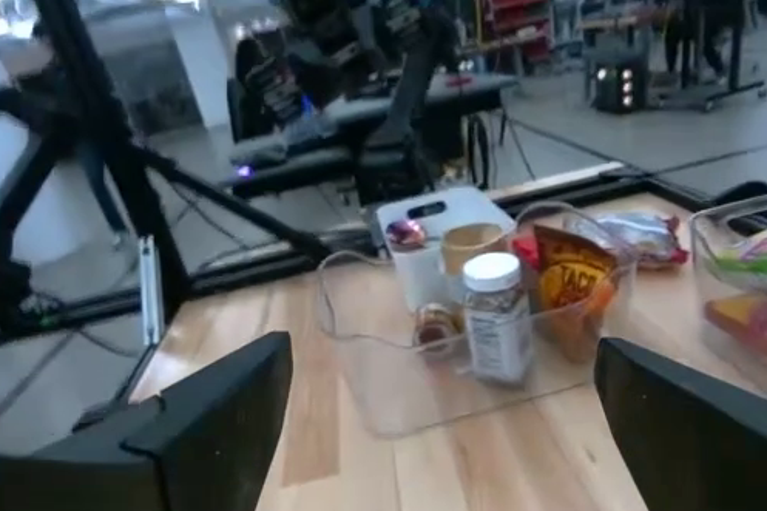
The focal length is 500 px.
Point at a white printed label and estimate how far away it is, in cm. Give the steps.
Location: (500, 331)
Opposite edges: (469, 347), (532, 338)
Span in the image = sqrt((532 - 469)^2 + (347 - 338)^2) = 64 px
Actual span ≈ 4.9 cm
Depth = focal length * actual span / span in the image = 500 * 4.9 / 64 = 38.3 cm
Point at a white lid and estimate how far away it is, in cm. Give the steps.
Location: (489, 270)
Opposite edges: (463, 273), (520, 273)
Span in the image = 520 - 463 = 57 px
Actual span ≈ 4.5 cm
Depth = focal length * actual span / span in the image = 500 * 4.5 / 57 = 39.5 cm
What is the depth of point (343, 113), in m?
1.272
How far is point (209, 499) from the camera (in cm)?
7.1
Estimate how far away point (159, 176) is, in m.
0.694
